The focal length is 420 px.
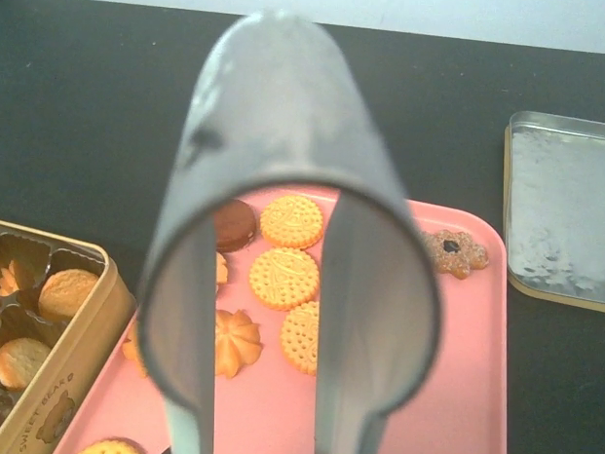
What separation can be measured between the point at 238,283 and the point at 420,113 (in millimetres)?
252

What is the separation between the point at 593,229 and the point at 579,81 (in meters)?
0.21

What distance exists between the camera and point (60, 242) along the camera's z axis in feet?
0.80

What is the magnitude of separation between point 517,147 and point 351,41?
238 millimetres

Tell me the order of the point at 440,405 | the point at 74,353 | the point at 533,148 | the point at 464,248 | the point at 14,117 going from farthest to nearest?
1. the point at 14,117
2. the point at 533,148
3. the point at 464,248
4. the point at 440,405
5. the point at 74,353

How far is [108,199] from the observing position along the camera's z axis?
1.126ft

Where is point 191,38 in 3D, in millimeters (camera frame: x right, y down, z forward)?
(-142, -240, 523)

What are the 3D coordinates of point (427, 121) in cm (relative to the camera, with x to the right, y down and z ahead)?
(11.6, -9.9, 41.1)

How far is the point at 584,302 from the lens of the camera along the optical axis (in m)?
0.28

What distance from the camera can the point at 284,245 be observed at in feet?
0.99

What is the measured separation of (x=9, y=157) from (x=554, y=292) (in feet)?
1.53

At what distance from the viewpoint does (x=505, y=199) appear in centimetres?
34.0

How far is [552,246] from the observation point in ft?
1.03

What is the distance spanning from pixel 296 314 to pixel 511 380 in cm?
12.9

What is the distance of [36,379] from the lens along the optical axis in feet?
0.63

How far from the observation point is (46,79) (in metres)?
0.47

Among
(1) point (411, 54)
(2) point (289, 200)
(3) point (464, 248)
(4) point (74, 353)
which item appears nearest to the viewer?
(4) point (74, 353)

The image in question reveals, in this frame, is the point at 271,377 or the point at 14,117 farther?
the point at 14,117

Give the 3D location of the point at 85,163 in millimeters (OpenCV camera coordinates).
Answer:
(-202, -60, 372)

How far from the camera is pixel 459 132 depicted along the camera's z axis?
0.40m

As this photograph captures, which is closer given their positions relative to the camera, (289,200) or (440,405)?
(440,405)

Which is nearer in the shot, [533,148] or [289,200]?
[289,200]

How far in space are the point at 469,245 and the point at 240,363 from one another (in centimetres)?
17.6
